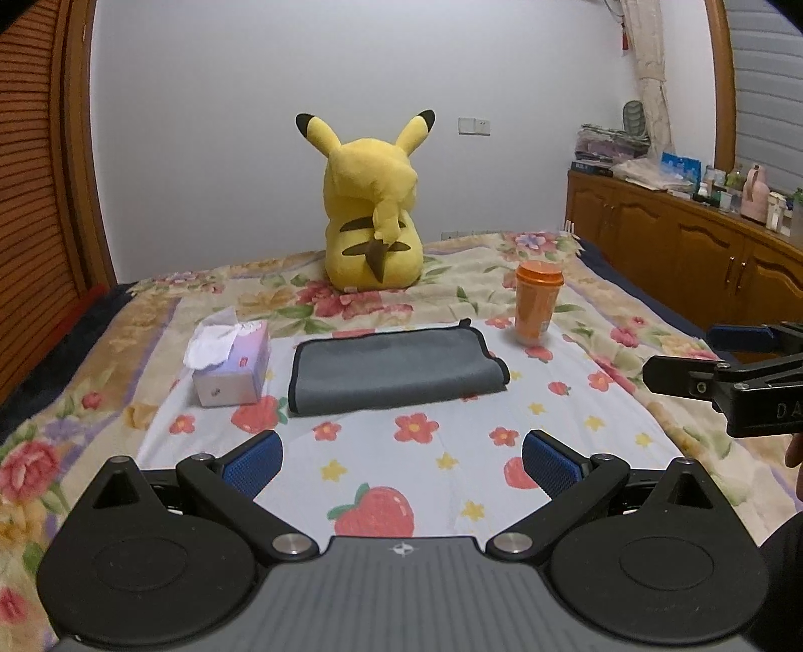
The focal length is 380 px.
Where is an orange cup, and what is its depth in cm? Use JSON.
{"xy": [539, 279], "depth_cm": 55.5}
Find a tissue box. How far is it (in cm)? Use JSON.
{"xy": [235, 381], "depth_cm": 46.1}
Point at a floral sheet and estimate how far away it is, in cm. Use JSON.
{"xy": [101, 417], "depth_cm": 43.4}
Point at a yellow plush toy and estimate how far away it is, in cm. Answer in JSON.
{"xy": [369, 177], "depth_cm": 72.7}
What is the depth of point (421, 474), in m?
0.385
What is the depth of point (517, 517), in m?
0.332
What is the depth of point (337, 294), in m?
0.879
